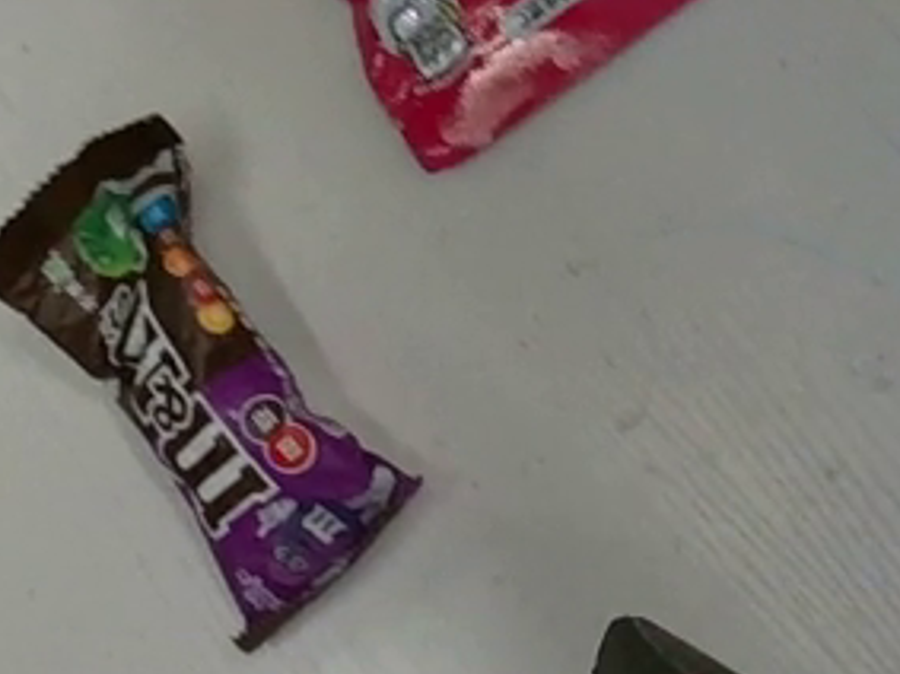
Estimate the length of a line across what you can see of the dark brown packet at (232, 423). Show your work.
Actual size ≈ 12.2 cm
Edges: (52, 173), (341, 575)
Size in the image = sqrt((341 - 52)^2 + (575 - 173)^2) = 495 px
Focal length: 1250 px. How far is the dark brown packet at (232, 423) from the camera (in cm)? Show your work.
Distance = focal length * actual size / size in the image = 1250 * 12.2 / 495 = 30.8 cm
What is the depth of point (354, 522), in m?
0.294
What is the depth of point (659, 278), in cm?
29.7
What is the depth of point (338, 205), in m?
0.322
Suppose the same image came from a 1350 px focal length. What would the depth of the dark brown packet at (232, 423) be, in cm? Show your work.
Distance = focal length * actual size / size in the image = 1350 * 12.2 / 495 = 33.3 cm
